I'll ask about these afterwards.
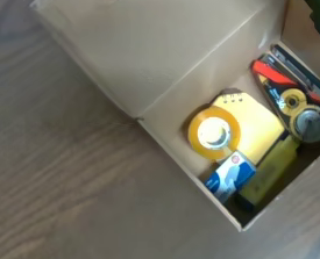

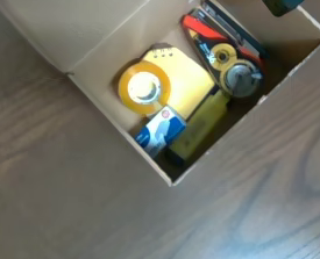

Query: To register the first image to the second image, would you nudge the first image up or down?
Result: up
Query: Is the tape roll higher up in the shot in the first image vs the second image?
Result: no
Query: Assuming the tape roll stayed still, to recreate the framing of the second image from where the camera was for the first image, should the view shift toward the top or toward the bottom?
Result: toward the bottom
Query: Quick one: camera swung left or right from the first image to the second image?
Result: right
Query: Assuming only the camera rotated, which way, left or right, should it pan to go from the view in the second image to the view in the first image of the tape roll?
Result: left
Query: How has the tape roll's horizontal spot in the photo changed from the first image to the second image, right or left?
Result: left
